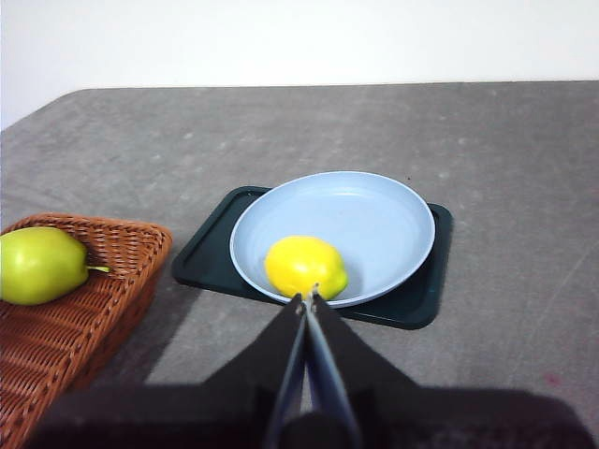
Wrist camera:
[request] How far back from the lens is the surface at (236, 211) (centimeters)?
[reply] 50.2cm
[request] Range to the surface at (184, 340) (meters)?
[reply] 0.373m
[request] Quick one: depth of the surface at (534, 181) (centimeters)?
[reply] 47.6cm
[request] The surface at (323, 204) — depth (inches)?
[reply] 18.6in
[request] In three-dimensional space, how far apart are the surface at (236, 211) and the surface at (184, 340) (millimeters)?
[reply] 175mm
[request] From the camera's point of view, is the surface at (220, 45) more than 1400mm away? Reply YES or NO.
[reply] NO
